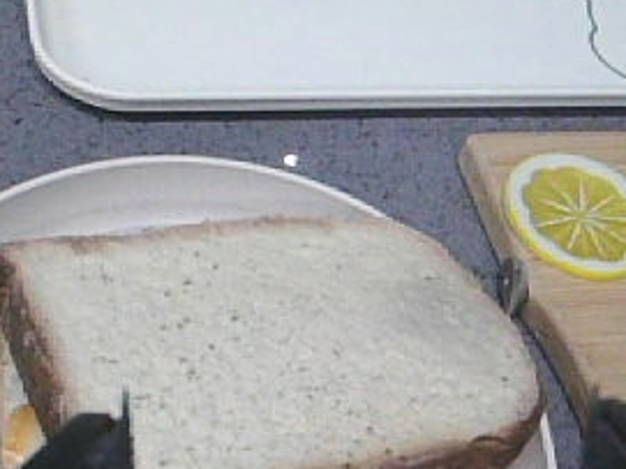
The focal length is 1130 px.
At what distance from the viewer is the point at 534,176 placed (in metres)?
0.418

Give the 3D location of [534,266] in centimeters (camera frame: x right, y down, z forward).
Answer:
(7.7, 1.1, 39.1)

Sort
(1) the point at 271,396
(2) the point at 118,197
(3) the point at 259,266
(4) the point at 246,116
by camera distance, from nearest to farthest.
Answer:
(1) the point at 271,396, (3) the point at 259,266, (2) the point at 118,197, (4) the point at 246,116

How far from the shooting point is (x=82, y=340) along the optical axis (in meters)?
0.289

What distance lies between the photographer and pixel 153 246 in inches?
12.76

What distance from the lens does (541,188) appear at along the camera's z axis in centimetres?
41.4

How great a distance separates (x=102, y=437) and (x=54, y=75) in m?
0.319

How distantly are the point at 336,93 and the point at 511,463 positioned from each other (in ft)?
0.588

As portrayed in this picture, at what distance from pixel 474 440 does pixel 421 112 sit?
19.2cm

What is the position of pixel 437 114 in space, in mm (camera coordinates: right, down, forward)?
(51, -49, 460)

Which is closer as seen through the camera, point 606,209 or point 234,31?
point 606,209

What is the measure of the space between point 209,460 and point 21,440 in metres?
0.057

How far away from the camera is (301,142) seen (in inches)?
17.02

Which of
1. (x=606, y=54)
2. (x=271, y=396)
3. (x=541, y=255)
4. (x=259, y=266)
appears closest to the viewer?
(x=271, y=396)

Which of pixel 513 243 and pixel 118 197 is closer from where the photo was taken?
pixel 118 197

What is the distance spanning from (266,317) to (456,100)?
0.582 feet

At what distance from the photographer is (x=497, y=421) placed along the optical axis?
0.304 metres

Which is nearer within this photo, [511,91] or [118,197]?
[118,197]

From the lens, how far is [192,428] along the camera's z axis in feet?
0.900

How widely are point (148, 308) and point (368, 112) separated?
0.176 m

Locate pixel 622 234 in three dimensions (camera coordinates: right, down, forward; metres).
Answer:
(0.112, 0.000, 0.408)

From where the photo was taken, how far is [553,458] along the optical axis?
1.072 feet

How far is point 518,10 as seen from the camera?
1.703ft
